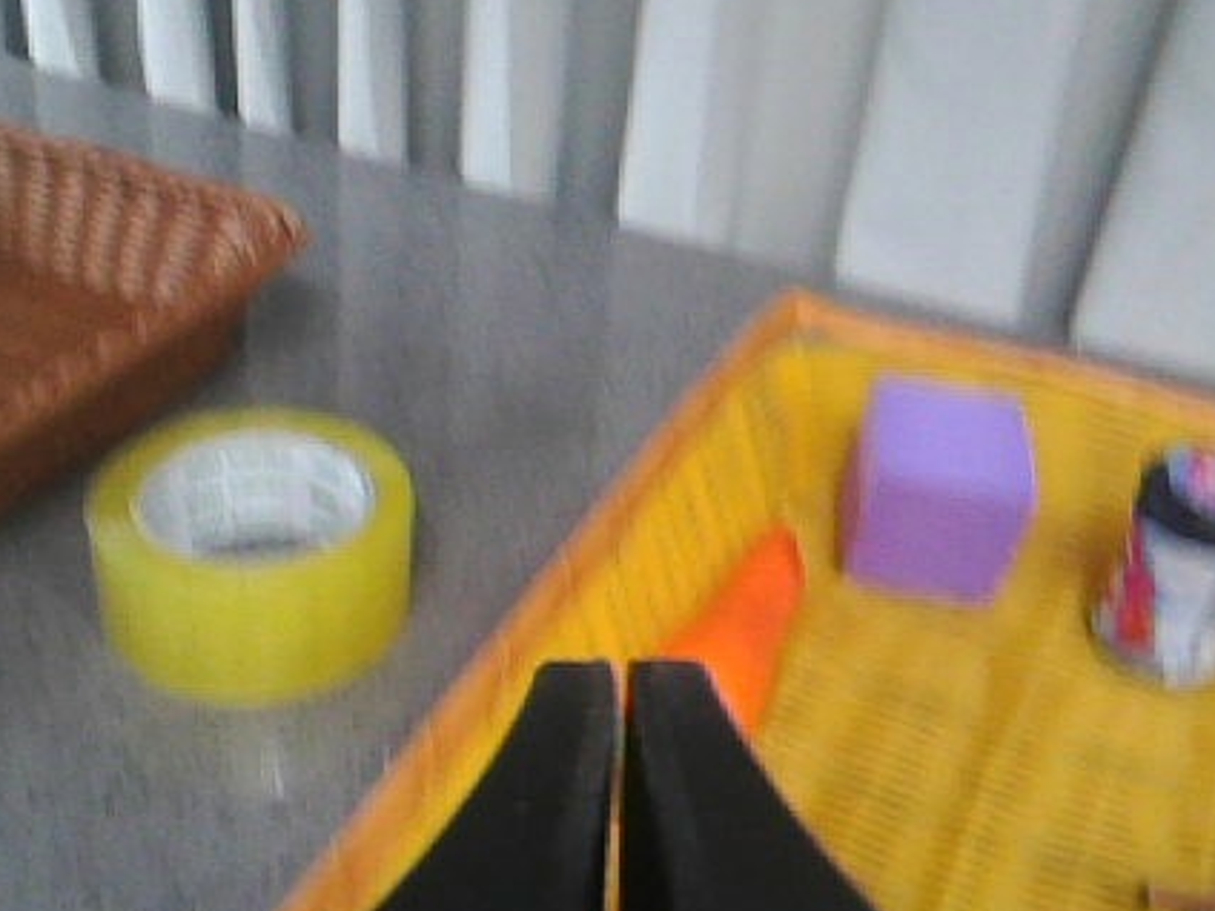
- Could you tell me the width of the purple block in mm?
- About 70 mm
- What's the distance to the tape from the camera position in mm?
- About 528 mm
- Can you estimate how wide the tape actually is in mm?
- About 103 mm
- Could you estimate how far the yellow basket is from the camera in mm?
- About 475 mm
